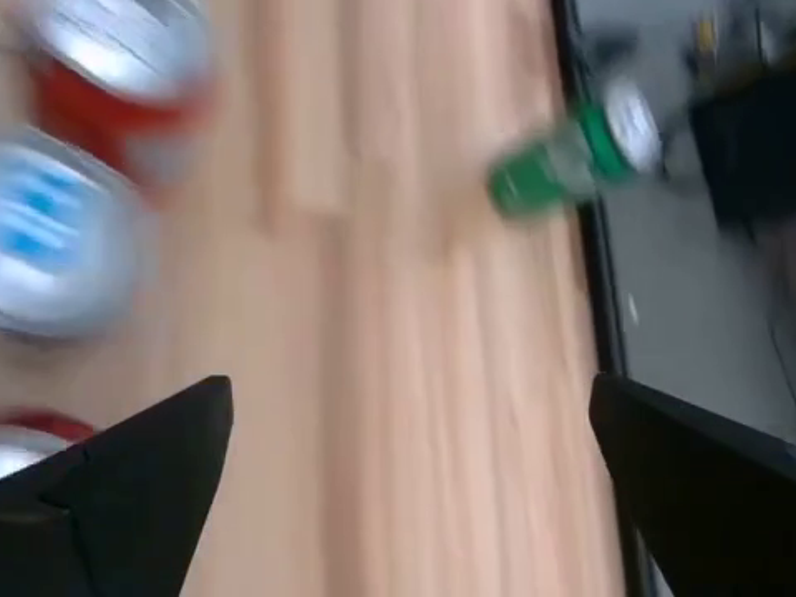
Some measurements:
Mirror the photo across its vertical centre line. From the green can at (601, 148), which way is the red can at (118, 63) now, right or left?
right

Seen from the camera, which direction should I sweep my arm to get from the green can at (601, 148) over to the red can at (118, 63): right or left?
left

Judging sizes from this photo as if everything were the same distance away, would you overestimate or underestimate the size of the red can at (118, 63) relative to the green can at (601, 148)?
overestimate

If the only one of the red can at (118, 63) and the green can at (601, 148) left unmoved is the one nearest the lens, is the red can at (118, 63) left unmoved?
yes

